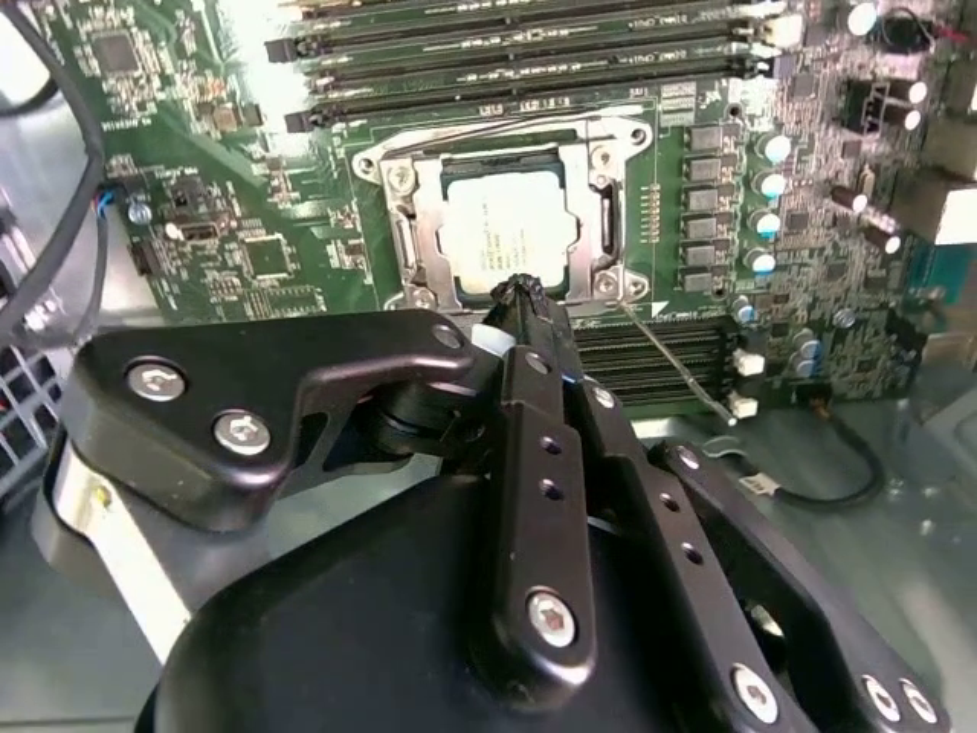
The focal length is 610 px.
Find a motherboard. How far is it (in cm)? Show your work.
Location: (718, 174)
Opposite edges: (121, 209), (967, 209)
Apparent size = 967 - 121 = 846 px
Actual size ~ 28.9 cm
Depth = focal length * actual size / apparent size = 610 * 28.9 / 846 = 20.8 cm
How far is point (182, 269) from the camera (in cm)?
23.6
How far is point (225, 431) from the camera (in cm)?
7.3
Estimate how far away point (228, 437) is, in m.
0.072
